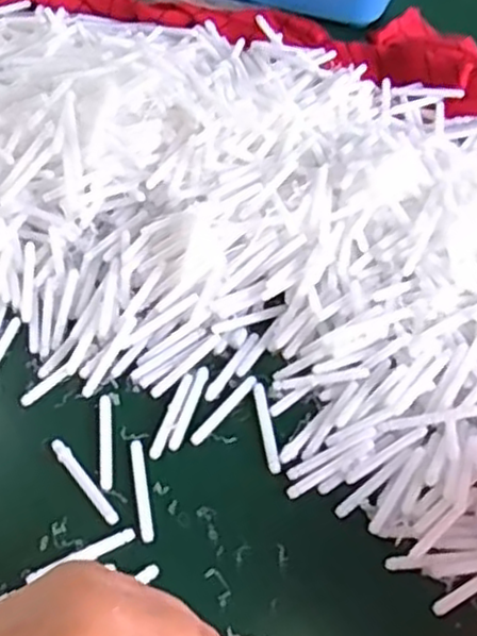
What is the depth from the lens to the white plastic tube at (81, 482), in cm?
42.9
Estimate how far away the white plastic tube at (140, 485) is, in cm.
42.9
